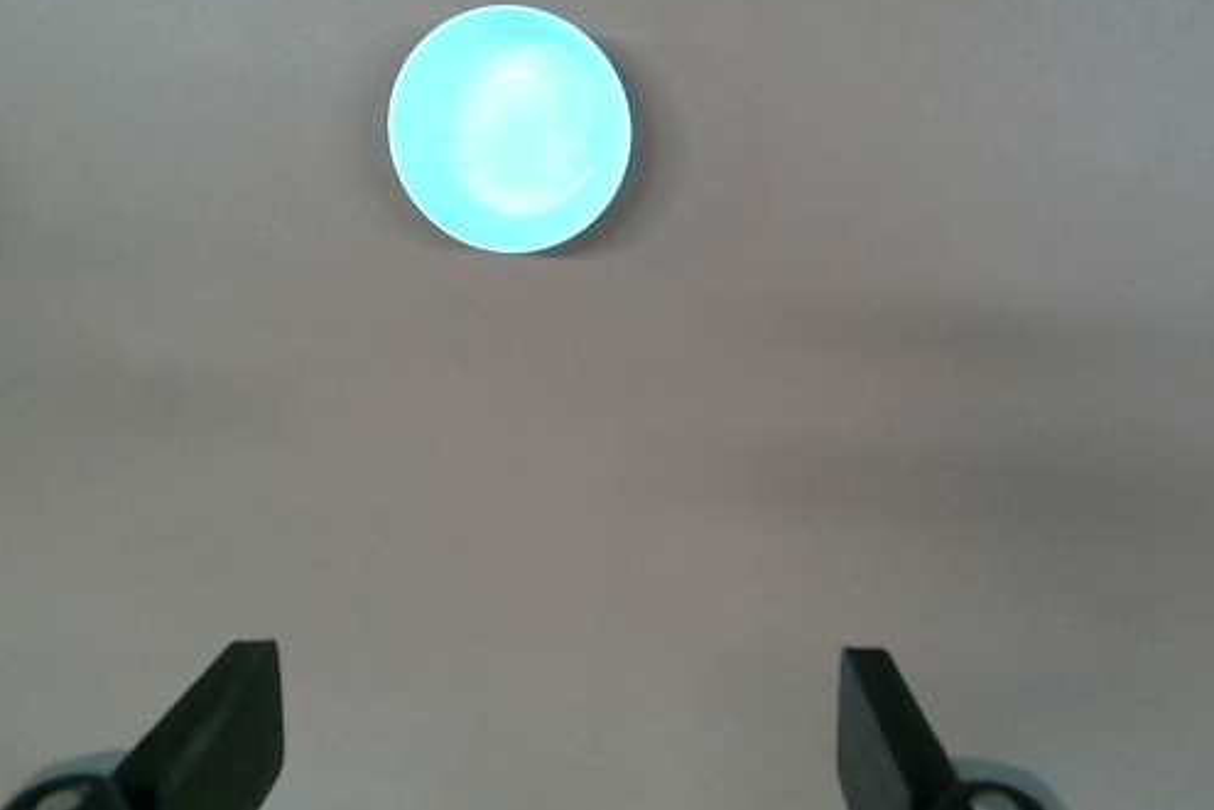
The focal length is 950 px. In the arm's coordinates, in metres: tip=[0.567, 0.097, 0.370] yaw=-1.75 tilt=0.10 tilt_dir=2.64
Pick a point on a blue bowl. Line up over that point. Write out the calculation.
Blue bowl: pixel (508, 126)
Spot straight below the gripper: (626, 288)
Error right in the picture ≈ -0.061 m
Error up in the picture ≈ 0.090 m
Picture right, in the arm's axes = (cos(yaw), sin(yaw)) = (cos(-1.75), sin(-1.75)) = (-0.178, -0.984)
Picture up, in the arm's axes = (-sin(yaw), cos(yaw)) = (0.984, -0.178)
Move = error right · picture right + error up · picture up = -0.061 · (-0.178, -0.984) + 0.090 · (0.984, -0.178) = (0.099, 0.044) m
Target = tip + move = (0.567, 0.097) + (0.099, 0.044) = (0.666, 0.141) m
Length of the move = √(0.099² + 0.044²) = 0.108 m
Lined up before moving (within 0.02 m)? 0.108 ≥ 0.02, so no
